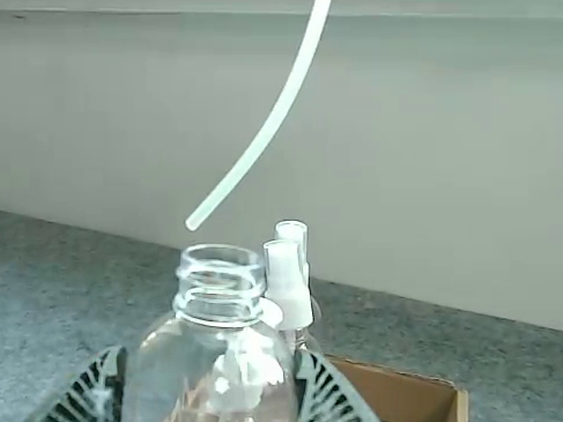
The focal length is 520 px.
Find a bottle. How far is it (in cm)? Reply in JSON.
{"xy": [209, 406], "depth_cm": 10.8}
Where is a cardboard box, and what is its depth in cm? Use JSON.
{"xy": [423, 411], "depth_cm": 32.8}
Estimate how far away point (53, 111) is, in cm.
59.0
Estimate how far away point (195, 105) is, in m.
0.508
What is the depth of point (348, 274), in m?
0.507
